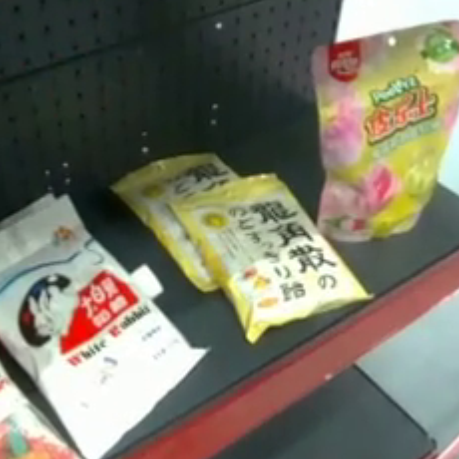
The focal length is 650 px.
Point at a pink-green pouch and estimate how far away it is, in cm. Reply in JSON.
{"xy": [398, 110], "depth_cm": 58.9}
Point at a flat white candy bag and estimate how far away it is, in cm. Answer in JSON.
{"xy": [82, 318], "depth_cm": 53.4}
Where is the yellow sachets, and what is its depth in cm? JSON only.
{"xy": [272, 252], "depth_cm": 60.9}
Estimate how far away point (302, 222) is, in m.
0.640
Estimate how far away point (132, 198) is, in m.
0.674
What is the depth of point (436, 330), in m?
1.096
